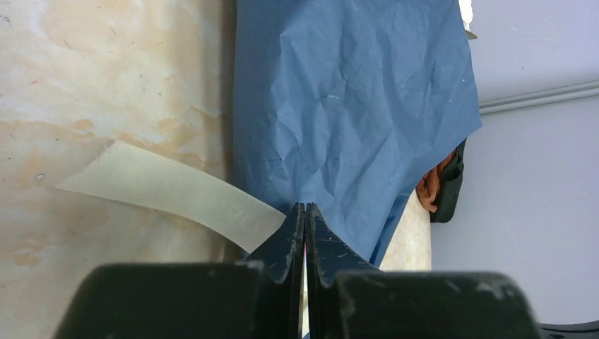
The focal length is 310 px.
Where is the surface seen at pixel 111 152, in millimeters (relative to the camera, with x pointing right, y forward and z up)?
(-84, 132, 8)

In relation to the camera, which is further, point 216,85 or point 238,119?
point 216,85

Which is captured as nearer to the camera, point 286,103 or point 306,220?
point 306,220

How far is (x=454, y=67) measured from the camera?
0.21 meters

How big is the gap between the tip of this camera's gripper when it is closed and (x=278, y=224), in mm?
16

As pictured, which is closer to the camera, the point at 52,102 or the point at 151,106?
the point at 52,102

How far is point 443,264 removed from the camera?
0.73 m

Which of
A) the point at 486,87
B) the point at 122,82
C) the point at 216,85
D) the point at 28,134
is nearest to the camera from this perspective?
the point at 28,134

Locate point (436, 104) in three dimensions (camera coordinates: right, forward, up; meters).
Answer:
(0.099, 0.227, 0.048)

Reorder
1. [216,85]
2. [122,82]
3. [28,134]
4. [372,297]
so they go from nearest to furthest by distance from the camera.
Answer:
[372,297] → [28,134] → [122,82] → [216,85]

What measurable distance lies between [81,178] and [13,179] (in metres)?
0.02

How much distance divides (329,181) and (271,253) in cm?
9.6

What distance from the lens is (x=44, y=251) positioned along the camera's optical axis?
0.11 m

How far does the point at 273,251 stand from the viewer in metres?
0.09

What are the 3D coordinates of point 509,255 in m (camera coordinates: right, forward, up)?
(0.453, 0.668, -0.190)

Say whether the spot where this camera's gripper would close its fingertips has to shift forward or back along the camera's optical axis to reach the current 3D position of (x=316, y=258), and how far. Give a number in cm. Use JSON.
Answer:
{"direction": "back", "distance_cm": 6.9}

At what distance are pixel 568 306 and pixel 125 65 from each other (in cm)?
81.0

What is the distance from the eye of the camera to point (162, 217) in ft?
0.49

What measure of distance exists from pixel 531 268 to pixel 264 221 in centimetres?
72.1

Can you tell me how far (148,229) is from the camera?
14.4cm

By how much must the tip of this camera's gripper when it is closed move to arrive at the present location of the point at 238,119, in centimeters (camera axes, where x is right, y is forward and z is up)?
(-3.4, 0.9, 4.5)

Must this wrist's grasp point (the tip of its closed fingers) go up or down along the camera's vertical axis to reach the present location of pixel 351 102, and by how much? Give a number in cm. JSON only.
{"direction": "up", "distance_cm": 5.6}

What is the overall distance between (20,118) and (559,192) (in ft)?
2.83

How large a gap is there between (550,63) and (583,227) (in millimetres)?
349

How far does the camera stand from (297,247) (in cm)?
9.0

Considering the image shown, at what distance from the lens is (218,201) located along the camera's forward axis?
150 millimetres

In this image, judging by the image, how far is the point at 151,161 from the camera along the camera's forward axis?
142 mm
